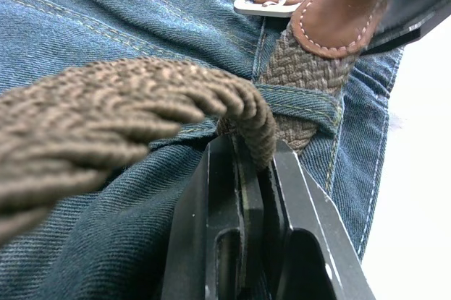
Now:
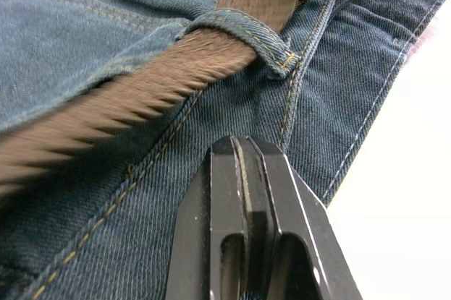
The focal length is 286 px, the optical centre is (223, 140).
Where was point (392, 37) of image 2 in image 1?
[374, 92]
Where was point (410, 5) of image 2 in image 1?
[379, 66]
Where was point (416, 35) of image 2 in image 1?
[389, 91]
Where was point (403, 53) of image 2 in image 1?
[386, 108]
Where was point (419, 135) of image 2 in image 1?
[411, 183]
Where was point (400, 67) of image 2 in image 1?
[388, 121]
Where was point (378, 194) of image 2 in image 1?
[395, 242]
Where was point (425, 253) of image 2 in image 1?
[439, 294]
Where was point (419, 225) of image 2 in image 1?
[429, 267]
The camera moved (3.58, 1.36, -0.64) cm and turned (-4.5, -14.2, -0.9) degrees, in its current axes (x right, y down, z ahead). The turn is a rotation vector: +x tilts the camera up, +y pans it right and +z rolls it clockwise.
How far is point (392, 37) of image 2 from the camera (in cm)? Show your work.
Match in image 1: (374, 92)
Lens distortion: small
Without the rotation = (374, 92) rotated by (4.5, 14.2, 0.9) degrees = (486, 60)
Shift in x = 486 - 392 = 94 px
Pixels from centre = 486 - 223 = 263 px
Depth = (focal length · move right - pixels from centre · move ahead) / shift = (286 · 3.58 - 263 · (-0.64)) / 94 = (1023.88 - (-168.32)) / 94 = 1192.2 / 94 = 12.7 cm
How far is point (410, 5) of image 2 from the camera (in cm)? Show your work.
Match in image 1: (379, 66)
Lens distortion: small
Without the rotation = (379, 66) rotated by (4.5, 14.2, 0.9) degrees = (496, 27)
Shift in x = 496 - 410 = 86 px
Pixels from centre = 496 - 223 = 273 px
Depth = (focal length · move right - pixels from centre · move ahead) / shift = (286 · 3.58 - 273 · (-0.64)) / 86 = (1023.88 - (-174.72)) / 86 = 1198.6 / 86 = 13.9 cm
